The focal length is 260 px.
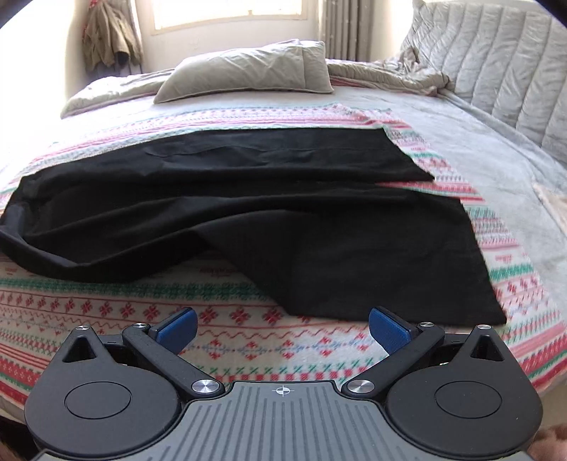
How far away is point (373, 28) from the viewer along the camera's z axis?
1.593 meters

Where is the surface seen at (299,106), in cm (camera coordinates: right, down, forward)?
(3.9, -36.0, 62.2)

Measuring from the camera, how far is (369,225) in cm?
26.1

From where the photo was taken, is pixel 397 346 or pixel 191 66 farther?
pixel 191 66

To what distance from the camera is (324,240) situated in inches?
9.68

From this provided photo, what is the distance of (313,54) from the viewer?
75.0cm

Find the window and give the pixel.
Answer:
[229,8]

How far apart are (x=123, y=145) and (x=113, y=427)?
1.918ft

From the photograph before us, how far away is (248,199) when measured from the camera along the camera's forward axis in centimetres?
24.9

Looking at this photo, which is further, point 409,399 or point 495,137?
point 495,137

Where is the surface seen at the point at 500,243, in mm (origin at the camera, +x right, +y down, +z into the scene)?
(279, -2, 258)

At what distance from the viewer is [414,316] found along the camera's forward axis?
18.5 centimetres

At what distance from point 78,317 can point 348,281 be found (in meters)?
0.241

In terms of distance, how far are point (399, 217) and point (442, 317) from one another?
0.414ft

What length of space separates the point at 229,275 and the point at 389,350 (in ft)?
0.486

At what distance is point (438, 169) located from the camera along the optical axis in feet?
1.287

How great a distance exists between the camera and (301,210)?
262 mm

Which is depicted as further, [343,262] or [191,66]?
[191,66]
